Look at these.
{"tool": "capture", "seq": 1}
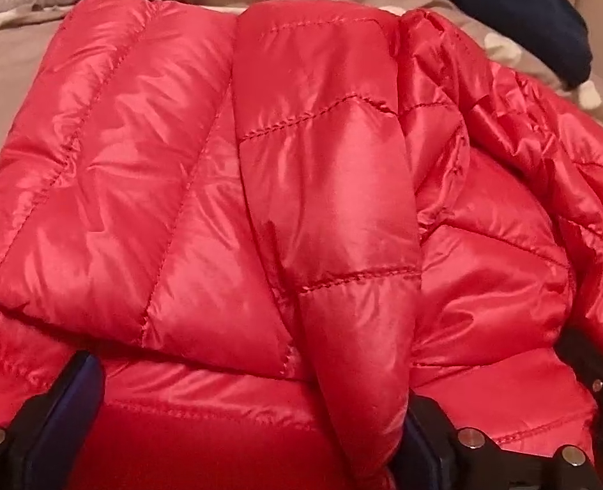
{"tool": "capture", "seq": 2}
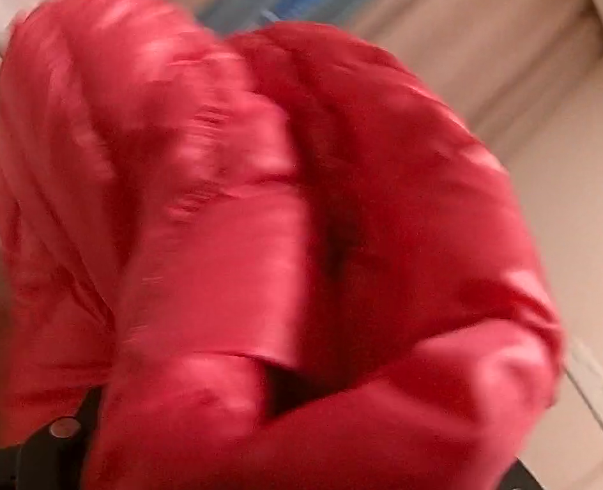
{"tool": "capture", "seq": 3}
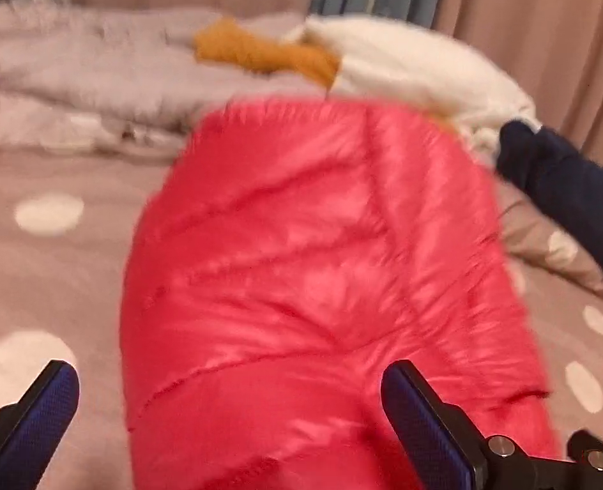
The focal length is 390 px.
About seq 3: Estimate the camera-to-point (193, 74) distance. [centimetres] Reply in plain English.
Estimated at 46.6 centimeters.
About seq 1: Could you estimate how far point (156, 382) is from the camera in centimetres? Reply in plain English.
That's 9.9 centimeters.
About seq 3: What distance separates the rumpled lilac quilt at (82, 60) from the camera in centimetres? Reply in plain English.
I'd estimate 49.7 centimeters.
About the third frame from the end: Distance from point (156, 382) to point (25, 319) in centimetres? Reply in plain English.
About 4.3 centimeters apart.
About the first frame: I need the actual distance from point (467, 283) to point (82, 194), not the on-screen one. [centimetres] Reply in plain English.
11.7 centimeters
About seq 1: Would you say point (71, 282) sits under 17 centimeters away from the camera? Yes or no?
Yes
